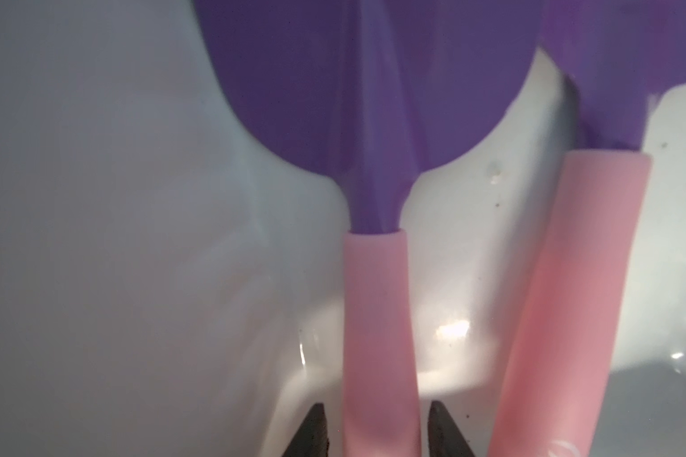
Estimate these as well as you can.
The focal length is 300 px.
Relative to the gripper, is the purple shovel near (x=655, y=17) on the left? no
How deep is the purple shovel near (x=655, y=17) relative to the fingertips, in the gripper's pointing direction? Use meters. About 0.02 metres along the axis.
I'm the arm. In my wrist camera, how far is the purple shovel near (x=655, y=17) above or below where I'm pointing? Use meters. Looks like 0.10 metres up.
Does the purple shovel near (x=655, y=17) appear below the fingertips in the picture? No.
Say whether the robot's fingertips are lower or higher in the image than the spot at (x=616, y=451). The robot's fingertips are higher in the image.
